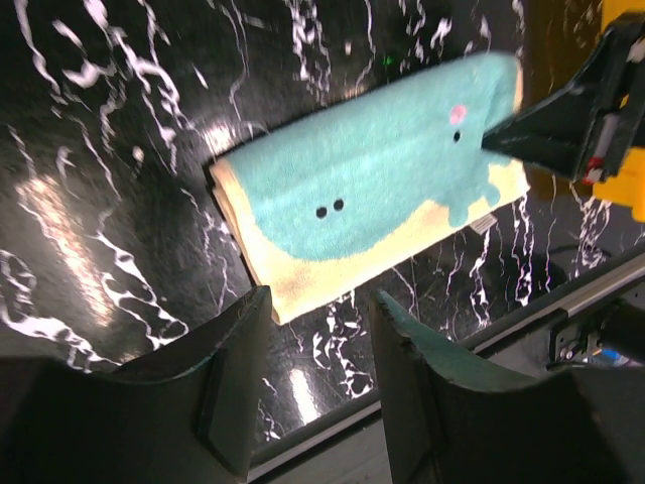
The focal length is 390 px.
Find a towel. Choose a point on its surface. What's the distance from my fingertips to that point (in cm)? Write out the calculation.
Where the fingertips would meet: at (318, 296), depth ≈ 14.9 cm
Towel: at (353, 189), depth ≈ 27.9 cm
Forward = object depth - fingertip depth = 27.9 - 14.9 = 13.0 cm
Right of the fingertips ≈ 2.3 cm
Down from the fingertips ≈ -5.9 cm
Straight-line distance = √(forward² + right² + down²) = √(13.0² + 2.3² + (-5.9)²) = 14.5 cm
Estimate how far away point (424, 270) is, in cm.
35.6
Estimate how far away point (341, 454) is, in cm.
37.6
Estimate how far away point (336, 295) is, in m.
0.293
